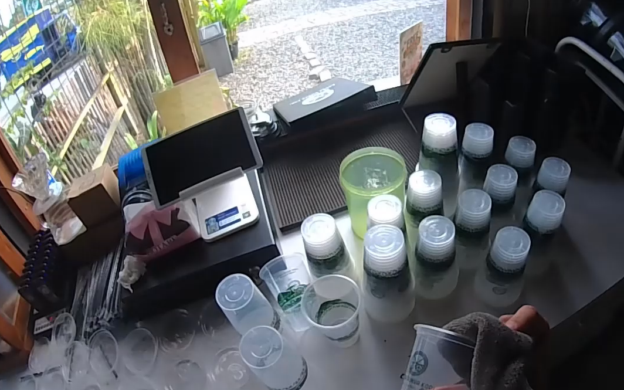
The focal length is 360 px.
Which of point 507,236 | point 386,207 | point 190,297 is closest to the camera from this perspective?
point 507,236

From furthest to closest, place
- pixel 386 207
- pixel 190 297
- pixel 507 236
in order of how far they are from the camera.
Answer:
1. pixel 190 297
2. pixel 386 207
3. pixel 507 236

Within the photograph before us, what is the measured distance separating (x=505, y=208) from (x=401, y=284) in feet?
0.912

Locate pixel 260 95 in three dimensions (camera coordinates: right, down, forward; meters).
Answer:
(-0.603, -1.089, 3.886)

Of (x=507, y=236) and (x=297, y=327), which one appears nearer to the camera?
(x=507, y=236)

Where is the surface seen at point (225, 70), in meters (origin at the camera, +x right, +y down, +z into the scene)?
(-1.207, -1.635, 4.529)

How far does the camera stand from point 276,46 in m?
4.789

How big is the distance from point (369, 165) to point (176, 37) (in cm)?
56.8

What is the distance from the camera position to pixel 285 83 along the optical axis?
3946 mm

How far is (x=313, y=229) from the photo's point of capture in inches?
22.58

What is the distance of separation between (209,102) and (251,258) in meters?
0.359

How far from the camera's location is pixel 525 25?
0.786 m

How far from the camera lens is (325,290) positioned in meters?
0.617

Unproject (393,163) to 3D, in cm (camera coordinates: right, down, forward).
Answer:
(16.7, -6.6, 72.8)

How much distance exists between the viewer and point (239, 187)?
2.472 ft

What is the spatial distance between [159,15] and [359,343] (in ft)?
2.695

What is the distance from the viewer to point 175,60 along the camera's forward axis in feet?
2.677

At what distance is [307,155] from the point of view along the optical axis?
962mm

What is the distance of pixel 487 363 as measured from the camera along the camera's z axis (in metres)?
0.192

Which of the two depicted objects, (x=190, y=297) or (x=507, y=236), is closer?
(x=507, y=236)

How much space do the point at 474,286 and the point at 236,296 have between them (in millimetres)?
404

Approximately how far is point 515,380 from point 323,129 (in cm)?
85.7
